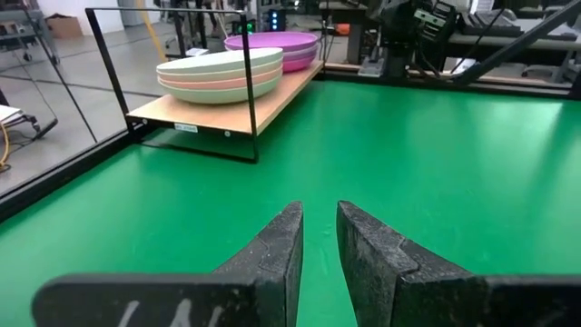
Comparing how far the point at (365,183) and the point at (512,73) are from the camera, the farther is the point at (512,73).
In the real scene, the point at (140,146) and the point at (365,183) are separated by 12.7 inches, point to point.
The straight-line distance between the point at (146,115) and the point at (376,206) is 13.0 inches.
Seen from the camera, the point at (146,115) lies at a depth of 16.1 inches.
